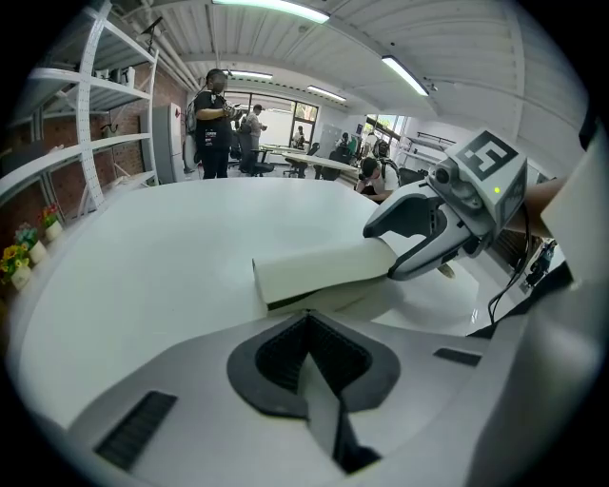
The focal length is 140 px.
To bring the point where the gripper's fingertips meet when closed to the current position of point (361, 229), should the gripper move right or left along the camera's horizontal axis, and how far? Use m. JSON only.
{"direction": "right", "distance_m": 0.107}

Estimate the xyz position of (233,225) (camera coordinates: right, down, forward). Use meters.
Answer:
(-0.117, -0.026, 0.220)

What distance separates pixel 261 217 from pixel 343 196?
0.297 meters

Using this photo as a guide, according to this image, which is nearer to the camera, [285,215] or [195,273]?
[195,273]

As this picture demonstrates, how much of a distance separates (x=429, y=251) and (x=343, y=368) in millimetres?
127

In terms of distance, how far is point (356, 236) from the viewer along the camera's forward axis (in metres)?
0.257

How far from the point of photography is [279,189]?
392 mm

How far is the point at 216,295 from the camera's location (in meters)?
0.122

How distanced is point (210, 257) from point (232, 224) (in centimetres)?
7.9

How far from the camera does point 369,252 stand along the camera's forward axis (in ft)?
0.517

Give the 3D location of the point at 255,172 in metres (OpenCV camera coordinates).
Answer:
(-0.879, -1.223, 2.325)

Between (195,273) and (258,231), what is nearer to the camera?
(195,273)

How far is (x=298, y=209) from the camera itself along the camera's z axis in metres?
0.308

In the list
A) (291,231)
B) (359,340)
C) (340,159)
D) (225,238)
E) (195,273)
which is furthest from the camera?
(340,159)

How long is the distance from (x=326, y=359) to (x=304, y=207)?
288 mm

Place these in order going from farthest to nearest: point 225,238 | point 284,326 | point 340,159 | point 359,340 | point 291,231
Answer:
point 340,159
point 291,231
point 225,238
point 284,326
point 359,340

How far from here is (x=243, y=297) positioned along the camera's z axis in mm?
128

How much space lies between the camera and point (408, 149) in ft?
9.585

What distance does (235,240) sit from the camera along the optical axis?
19.3cm

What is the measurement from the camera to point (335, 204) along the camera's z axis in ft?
1.232

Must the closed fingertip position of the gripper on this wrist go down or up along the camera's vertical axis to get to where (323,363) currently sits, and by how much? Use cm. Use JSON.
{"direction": "down", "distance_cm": 3.3}

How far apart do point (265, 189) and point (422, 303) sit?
1.364 ft

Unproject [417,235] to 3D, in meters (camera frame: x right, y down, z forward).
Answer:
(0.288, -0.016, 0.314)

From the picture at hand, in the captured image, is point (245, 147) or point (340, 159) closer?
point (245, 147)

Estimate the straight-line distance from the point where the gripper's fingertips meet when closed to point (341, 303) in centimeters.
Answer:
4.1

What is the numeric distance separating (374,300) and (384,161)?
75.52 inches

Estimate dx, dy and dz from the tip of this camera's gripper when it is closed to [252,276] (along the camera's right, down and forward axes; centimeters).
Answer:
(-6.6, -1.5, 4.1)
